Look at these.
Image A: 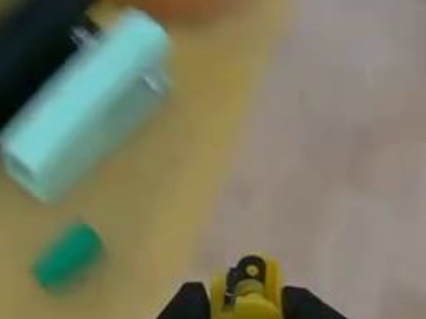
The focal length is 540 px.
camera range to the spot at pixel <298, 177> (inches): 13.8
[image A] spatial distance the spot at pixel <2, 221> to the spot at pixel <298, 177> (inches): 7.2
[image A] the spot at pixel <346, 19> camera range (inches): 17.1
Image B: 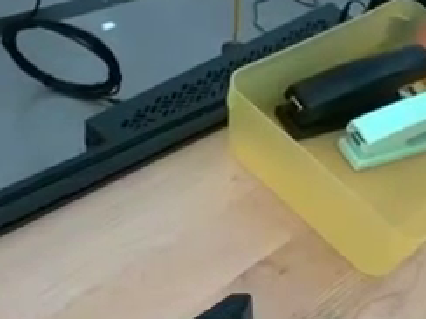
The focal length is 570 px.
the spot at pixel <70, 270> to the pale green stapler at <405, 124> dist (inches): 11.3
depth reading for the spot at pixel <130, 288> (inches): 14.8
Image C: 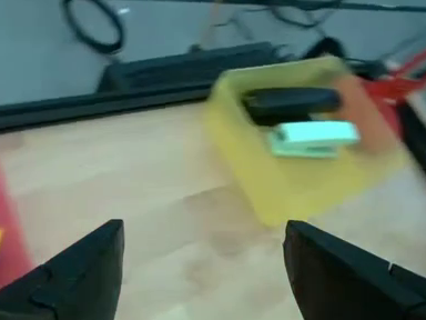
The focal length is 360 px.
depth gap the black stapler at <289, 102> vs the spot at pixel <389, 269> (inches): 16.4
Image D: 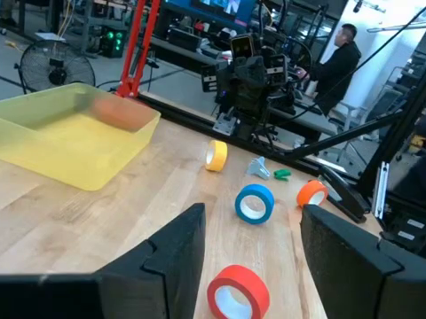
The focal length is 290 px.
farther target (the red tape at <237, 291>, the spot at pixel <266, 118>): spot at pixel <266, 118>
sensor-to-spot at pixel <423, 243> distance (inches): 30.4
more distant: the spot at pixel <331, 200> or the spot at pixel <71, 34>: spot at pixel <71, 34>
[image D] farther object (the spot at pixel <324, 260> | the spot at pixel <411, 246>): spot at pixel <411, 246>
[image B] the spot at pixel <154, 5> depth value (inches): 89.1
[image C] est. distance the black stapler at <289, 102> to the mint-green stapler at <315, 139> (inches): 2.3
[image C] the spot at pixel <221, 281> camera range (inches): 14.4
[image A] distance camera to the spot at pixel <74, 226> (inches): 11.9
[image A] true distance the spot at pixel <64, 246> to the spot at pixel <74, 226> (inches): 0.6
